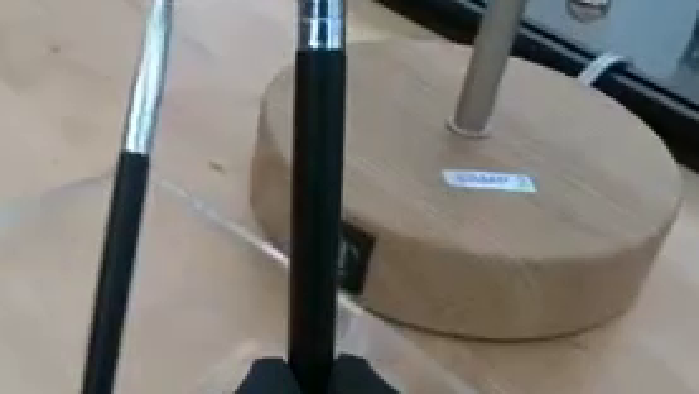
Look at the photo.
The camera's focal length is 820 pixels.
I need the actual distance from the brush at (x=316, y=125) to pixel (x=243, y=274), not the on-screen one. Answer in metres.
about 0.163m

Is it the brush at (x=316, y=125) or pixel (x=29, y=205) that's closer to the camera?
the brush at (x=316, y=125)

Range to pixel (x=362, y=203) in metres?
about 0.240m

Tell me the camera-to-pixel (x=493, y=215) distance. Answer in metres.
about 0.246m

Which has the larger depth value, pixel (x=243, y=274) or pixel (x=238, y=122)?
pixel (x=238, y=122)

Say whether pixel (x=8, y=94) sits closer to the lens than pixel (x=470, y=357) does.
no

